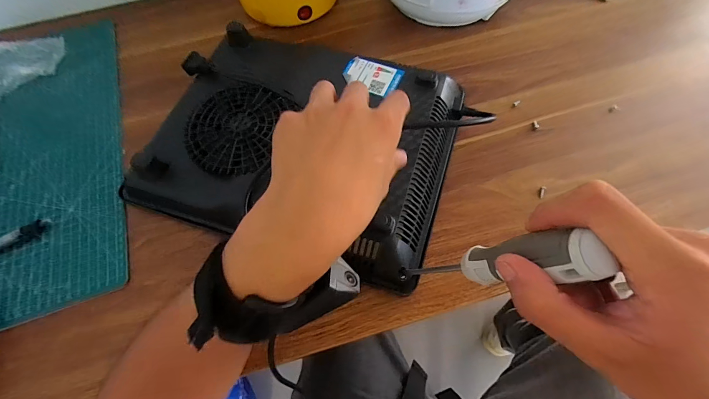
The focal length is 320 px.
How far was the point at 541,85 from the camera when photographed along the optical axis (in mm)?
428

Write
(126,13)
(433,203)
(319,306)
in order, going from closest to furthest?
(319,306) → (433,203) → (126,13)

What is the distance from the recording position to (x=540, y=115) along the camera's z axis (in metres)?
0.40

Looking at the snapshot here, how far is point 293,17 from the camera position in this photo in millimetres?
487

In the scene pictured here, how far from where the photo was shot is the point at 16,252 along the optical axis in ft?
1.13

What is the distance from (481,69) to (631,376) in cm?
40.6

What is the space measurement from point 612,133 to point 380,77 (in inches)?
11.46

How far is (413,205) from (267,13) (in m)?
0.39

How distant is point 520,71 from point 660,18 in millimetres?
245

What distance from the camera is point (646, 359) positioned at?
0.424 ft

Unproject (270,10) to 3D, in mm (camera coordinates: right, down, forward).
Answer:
(-126, -285, 484)

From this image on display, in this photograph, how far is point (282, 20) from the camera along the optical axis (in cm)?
48.7

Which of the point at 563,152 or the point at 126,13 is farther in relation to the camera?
the point at 126,13

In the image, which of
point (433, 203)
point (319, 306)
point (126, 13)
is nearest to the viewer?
point (319, 306)

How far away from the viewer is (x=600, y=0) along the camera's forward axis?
498 millimetres

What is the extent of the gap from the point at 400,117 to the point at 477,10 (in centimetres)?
33.3

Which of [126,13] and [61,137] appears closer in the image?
[61,137]

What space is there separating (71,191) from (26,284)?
0.11m

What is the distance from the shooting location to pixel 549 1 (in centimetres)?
50.1

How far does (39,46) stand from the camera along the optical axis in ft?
1.52

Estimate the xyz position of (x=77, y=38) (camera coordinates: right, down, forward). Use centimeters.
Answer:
(-42.8, -24.9, 49.7)

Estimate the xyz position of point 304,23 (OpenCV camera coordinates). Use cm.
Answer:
(-7.8, -27.1, 49.6)

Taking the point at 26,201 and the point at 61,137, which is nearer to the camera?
the point at 26,201
